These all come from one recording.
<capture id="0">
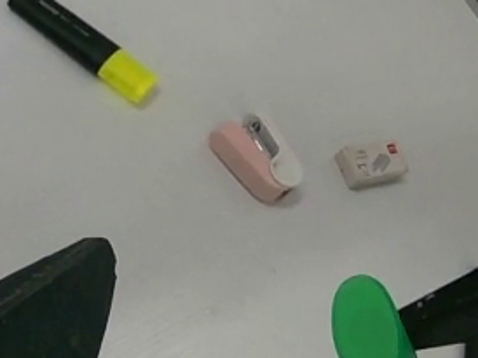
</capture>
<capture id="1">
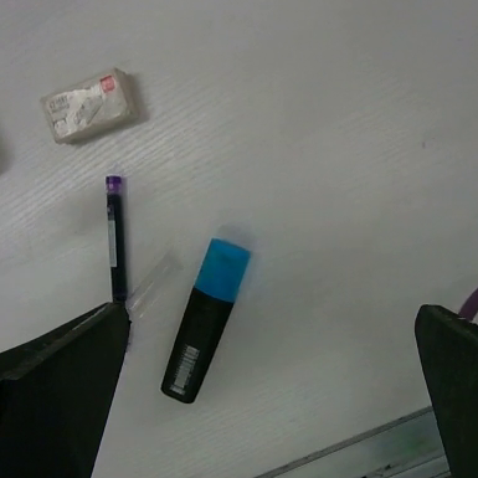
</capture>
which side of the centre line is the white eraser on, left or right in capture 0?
Right
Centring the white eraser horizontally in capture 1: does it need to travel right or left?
Right
